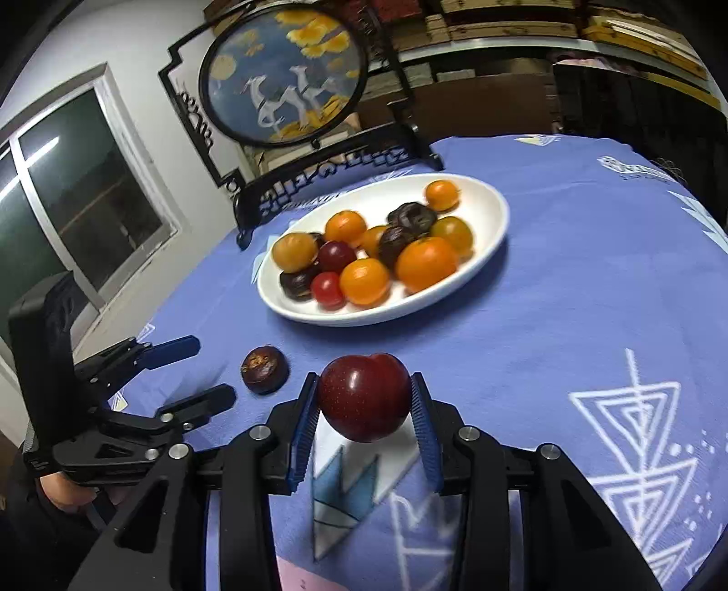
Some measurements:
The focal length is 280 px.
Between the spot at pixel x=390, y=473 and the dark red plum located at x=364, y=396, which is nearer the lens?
The dark red plum located at x=364, y=396 is nearer the lens.
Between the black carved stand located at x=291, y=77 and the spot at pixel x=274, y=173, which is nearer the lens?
The black carved stand located at x=291, y=77 is nearer the lens.
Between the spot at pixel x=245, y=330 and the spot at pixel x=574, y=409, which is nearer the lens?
The spot at pixel x=574, y=409 is nearer the lens.
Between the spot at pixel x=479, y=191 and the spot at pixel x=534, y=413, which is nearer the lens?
The spot at pixel x=534, y=413 is nearer the lens.
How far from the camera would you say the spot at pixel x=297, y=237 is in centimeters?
Depth: 23.7 cm.
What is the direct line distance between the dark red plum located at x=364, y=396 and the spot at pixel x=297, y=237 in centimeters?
Approximately 17.7 cm.
